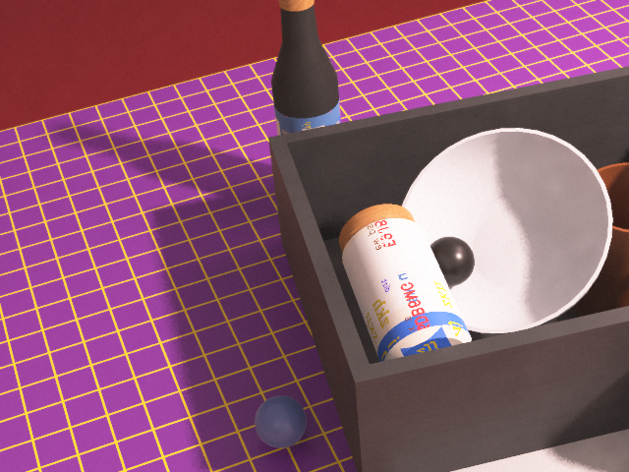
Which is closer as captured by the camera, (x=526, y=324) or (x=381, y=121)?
(x=526, y=324)

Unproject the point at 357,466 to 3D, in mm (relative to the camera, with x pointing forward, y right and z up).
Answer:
(839, 32, -171)

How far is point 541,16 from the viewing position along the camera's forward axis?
133.9cm

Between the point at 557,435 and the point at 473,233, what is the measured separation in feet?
0.590

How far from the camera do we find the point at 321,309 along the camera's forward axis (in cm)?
85.4

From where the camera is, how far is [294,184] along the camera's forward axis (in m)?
0.927

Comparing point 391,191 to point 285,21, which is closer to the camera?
point 285,21

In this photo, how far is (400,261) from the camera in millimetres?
810

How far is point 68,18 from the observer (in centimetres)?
276.5

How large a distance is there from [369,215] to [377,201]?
19.2 centimetres

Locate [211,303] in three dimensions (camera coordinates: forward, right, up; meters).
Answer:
(1.002, -0.091, -0.060)

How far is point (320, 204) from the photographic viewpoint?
1023mm

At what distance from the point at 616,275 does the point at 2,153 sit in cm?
66.4

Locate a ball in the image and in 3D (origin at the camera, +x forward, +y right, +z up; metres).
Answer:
(280, 422), at (0.845, -0.025, -0.139)

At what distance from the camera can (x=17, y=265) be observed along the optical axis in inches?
41.83

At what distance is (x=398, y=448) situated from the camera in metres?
0.808

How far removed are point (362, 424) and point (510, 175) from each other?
10.21 inches

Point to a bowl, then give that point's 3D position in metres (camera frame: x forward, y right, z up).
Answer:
[516,224], at (0.914, 0.164, 0.009)

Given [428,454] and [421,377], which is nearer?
[421,377]
